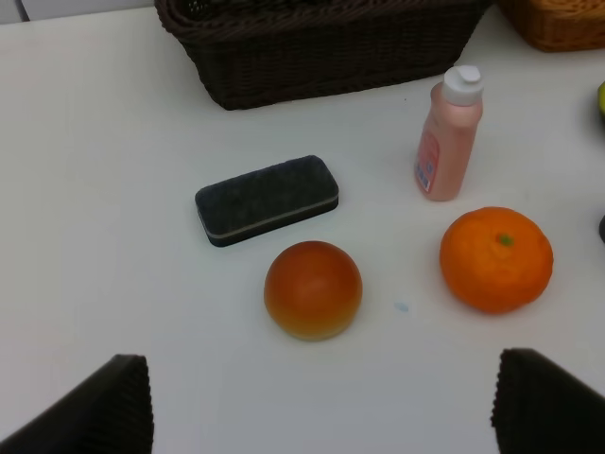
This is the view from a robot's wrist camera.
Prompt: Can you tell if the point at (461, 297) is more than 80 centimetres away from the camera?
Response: No

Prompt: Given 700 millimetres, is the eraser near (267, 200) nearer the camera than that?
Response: Yes

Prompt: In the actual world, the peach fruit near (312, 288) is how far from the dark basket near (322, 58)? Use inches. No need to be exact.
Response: ~9 inches

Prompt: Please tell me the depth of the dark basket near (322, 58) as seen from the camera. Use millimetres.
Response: ~474 millimetres

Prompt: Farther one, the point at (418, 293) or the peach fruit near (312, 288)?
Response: The point at (418, 293)

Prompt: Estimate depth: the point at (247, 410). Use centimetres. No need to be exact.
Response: ~34 centimetres

